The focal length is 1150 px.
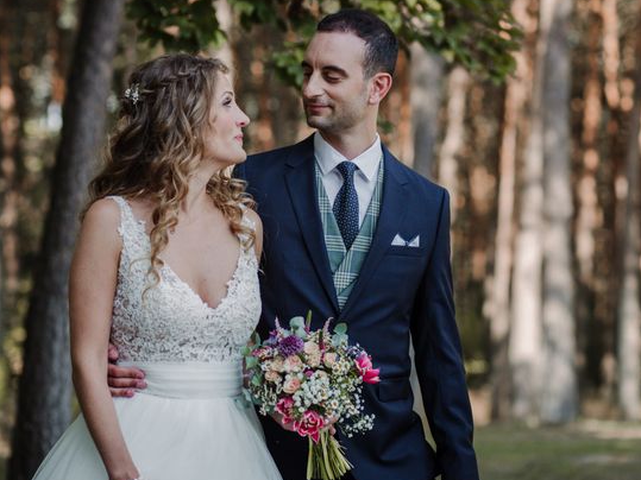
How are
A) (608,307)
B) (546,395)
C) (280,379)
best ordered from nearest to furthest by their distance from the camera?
(280,379) < (546,395) < (608,307)

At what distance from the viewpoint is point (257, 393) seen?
11.9 feet

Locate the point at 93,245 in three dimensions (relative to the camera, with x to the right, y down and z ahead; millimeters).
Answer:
(-690, 16, 3469)

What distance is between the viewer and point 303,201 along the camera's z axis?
393 cm

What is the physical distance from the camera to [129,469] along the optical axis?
11.0 feet

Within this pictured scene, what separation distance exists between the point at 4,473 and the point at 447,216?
722 cm

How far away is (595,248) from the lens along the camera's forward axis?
3805cm

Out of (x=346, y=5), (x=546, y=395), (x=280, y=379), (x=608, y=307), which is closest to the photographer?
(x=280, y=379)

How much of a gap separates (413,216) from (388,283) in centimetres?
27

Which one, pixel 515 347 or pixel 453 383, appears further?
pixel 515 347

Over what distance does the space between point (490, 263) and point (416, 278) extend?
23272mm

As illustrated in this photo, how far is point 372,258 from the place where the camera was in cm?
386

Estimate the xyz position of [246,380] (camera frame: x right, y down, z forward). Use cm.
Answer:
(-25, 47, 381)

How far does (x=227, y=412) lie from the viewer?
12.1 ft

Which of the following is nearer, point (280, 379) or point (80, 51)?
point (280, 379)

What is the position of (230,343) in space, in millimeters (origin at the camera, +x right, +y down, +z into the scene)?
(-295, 339, 3733)

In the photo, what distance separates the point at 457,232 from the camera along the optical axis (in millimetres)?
32968

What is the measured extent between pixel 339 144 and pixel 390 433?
102 centimetres

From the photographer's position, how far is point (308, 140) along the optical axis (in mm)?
4161

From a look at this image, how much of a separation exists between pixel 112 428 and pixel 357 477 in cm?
89

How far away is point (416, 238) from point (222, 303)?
739mm

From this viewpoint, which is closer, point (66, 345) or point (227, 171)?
point (227, 171)

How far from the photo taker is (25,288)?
2797cm
